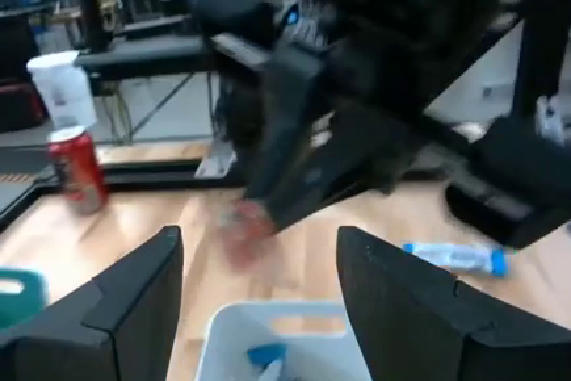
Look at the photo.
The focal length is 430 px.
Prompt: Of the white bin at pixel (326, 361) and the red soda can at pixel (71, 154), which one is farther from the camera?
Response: The red soda can

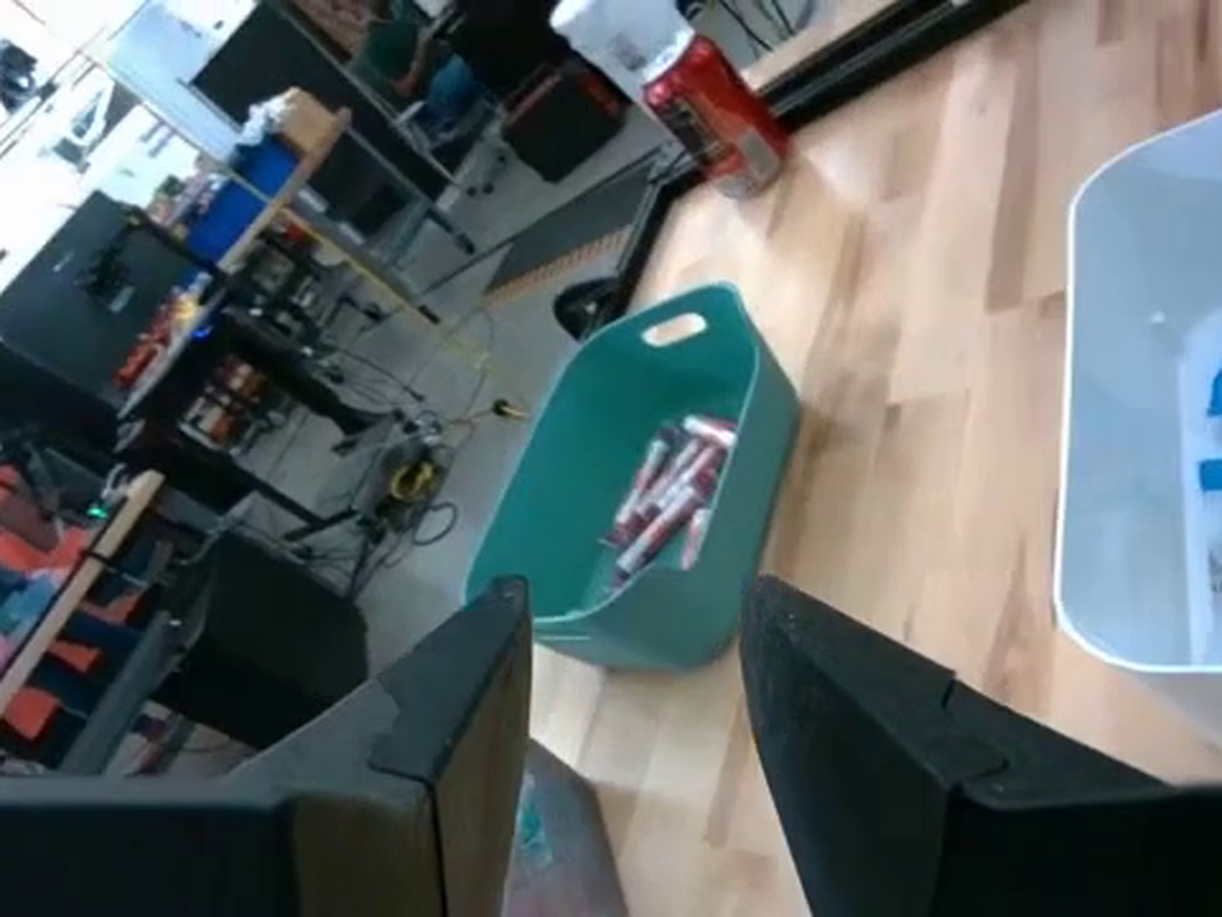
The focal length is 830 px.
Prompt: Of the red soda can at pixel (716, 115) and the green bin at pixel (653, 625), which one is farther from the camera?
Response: The red soda can

